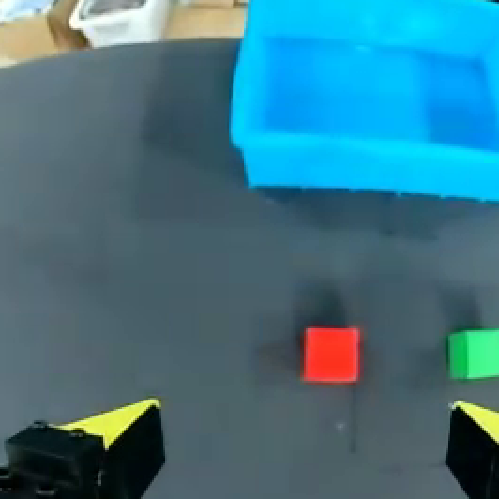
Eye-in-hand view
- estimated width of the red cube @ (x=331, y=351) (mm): 33
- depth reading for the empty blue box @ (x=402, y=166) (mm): 237
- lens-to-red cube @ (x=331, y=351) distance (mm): 224
